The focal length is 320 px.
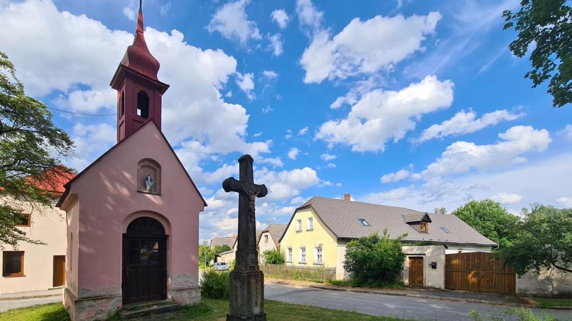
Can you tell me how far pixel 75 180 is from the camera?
966 centimetres

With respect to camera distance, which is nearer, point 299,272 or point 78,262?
point 78,262

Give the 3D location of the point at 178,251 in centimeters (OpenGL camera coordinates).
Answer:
(-395, -334, -1172)

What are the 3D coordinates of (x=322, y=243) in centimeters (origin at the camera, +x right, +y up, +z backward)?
(295, -672, -2572)

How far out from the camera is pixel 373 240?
69.8ft

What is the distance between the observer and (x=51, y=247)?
19.4m

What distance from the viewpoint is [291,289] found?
20172 mm

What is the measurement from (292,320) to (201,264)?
56.8m

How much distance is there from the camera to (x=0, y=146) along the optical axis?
378 inches

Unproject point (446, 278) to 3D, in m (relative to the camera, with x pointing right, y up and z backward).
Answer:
(9.51, -6.97, -18.86)

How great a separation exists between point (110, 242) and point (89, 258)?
71 cm

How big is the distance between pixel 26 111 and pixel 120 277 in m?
6.02

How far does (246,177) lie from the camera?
337 inches

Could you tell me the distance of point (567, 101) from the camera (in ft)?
26.3

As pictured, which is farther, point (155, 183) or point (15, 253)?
point (15, 253)

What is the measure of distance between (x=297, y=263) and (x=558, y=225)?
19959mm

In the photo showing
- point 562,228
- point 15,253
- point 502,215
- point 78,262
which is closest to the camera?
point 78,262

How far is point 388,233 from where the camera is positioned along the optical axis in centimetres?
2694

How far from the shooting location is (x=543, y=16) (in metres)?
7.84

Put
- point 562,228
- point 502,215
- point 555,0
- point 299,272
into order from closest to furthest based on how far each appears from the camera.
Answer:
point 555,0
point 562,228
point 299,272
point 502,215

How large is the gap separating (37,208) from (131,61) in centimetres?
665

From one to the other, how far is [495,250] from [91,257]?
18356 millimetres

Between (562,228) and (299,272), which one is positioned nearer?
(562,228)
